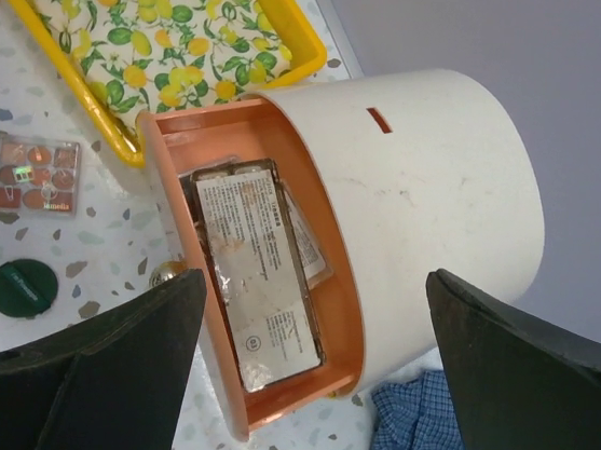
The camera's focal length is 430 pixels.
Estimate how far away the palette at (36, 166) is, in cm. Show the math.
Real size ≈ 6.8 cm
Edges: (32, 212), (40, 139)
Size in the image = √((40 - 32)² + (212 - 139)²) = 73 px
Depth = focal length · real size / size in the image = 430 · 6.8 / 73 = 40.1 cm
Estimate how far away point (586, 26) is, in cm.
31.8
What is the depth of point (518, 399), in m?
0.080
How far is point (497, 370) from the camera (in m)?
0.090
